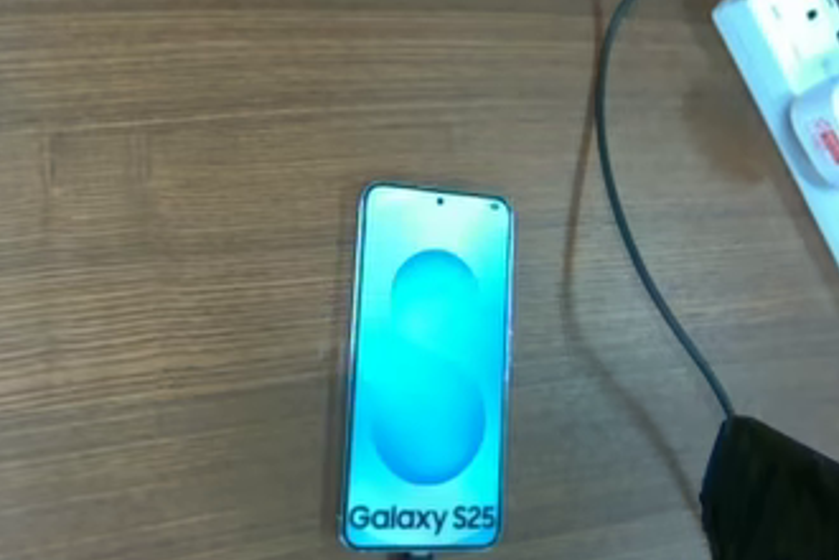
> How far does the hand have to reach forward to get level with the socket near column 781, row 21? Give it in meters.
Around 0.329 meters to go.
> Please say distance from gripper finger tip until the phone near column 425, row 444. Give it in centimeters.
Close to 25.6 centimeters.
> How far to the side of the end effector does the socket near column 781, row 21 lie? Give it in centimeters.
Looks like 23.1 centimeters right.
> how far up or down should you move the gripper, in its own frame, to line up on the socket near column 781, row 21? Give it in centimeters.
It's 4.2 centimeters down in the gripper's frame.
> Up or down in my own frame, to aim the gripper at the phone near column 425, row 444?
The gripper should go down.
